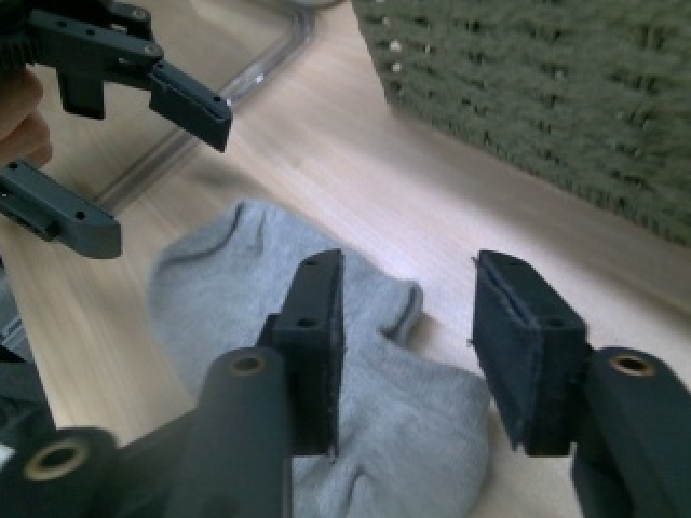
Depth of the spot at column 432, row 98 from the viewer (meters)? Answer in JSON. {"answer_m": 0.188}
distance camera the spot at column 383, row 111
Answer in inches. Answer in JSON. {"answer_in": 8.8}
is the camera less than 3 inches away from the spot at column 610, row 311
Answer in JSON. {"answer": false}
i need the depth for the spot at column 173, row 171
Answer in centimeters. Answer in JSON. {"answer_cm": 26.2}
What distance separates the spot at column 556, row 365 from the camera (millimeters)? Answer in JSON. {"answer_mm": 70}
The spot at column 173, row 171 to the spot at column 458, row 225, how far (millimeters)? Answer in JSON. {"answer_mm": 166}
